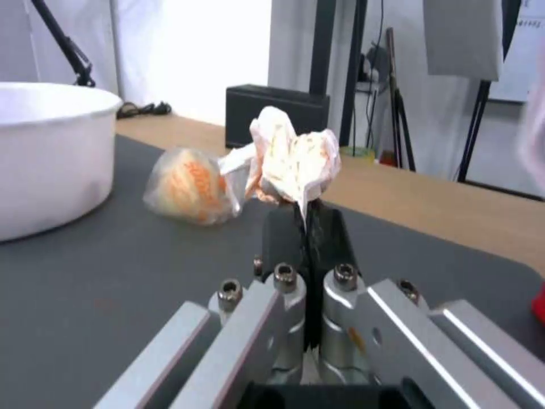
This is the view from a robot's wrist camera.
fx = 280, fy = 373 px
the tissue at pixel (293, 155) to the spot at pixel (361, 218) dist:
268 millimeters.
measured depth of the tissue at pixel (293, 155):
139 millimeters.
the spot at pixel (322, 291) camera distance:
101 millimeters.
depth gap the spot at pixel (325, 116) vs the spot at pixel (389, 245):
212 millimeters.
the spot at pixel (15, 155) or the spot at pixel (434, 251) farther away:
The spot at pixel (434, 251).
farther of the spot at pixel (319, 184) and the spot at pixel (361, 218):
The spot at pixel (361, 218).
